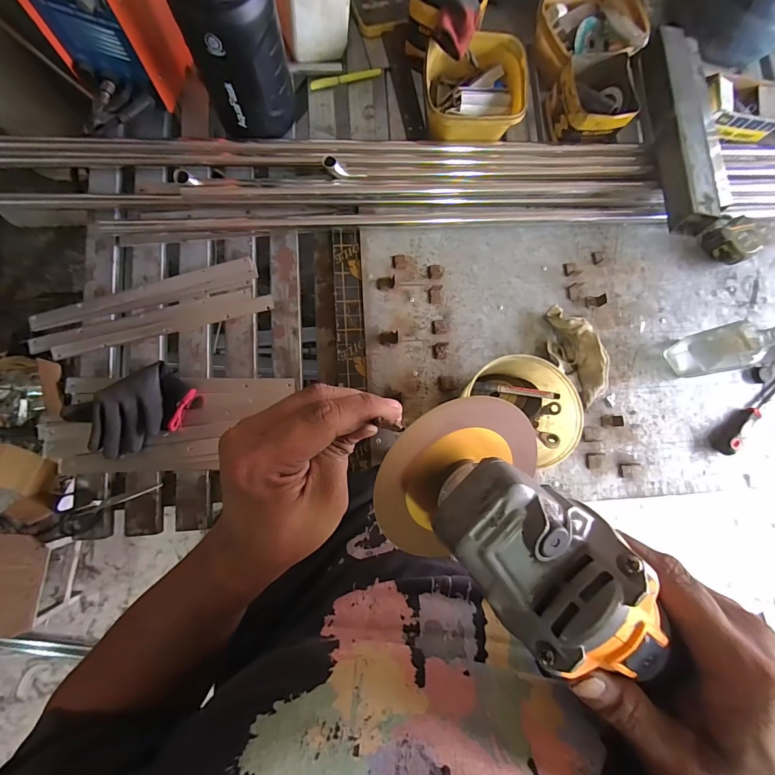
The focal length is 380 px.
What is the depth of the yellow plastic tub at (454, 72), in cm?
68.5
